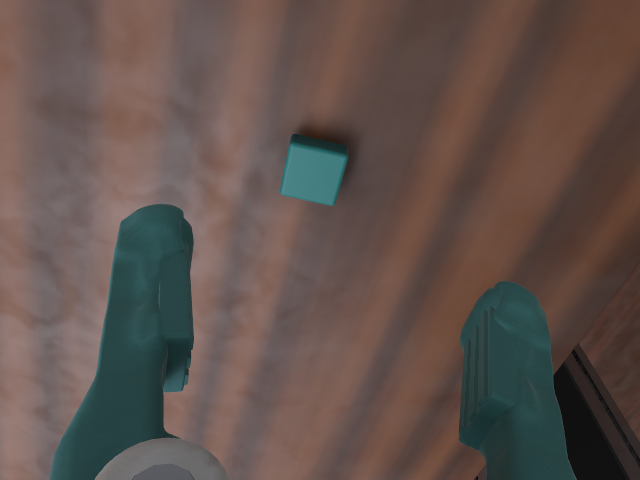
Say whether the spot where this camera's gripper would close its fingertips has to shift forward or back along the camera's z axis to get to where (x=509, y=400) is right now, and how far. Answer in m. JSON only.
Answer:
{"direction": "back", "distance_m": 0.033}

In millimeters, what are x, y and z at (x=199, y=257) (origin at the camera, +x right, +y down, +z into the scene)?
(-63, 9, 244)

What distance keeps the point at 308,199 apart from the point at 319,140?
1.04 inches

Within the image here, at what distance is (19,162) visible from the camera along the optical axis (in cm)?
21.8

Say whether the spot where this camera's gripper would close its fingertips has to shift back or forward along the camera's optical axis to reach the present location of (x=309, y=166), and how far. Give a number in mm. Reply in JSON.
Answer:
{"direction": "forward", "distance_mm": 79}

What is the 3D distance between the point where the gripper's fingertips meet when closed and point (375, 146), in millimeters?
103

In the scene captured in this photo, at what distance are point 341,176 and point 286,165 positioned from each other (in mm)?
24

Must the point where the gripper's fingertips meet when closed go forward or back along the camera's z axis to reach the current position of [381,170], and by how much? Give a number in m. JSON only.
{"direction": "forward", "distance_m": 0.093}

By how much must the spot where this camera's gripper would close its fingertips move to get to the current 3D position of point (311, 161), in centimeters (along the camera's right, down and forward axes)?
(-0.8, -4.3, 7.8)

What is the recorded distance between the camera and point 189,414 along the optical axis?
313 mm

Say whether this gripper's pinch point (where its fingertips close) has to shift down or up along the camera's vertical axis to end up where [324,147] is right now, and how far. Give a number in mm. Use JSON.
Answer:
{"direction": "up", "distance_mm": 49}

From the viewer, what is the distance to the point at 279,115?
8.00 inches

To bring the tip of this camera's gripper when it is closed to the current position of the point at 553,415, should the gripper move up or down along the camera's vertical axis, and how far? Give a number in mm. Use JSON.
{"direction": "down", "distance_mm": 24}

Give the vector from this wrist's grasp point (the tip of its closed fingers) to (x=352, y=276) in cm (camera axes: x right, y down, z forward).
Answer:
(1.3, 1.0, 12.6)

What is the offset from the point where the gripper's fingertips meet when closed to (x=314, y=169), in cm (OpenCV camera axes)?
(-0.6, -4.0, 8.0)

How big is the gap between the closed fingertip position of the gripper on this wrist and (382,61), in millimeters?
109

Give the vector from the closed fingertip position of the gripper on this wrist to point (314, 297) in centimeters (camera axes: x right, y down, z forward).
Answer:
(-0.7, 2.2, 13.4)

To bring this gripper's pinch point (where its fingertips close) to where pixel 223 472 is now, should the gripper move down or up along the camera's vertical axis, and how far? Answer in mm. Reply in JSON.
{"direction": "down", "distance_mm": 22}

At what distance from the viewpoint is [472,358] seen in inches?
4.31

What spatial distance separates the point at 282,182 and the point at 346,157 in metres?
0.030
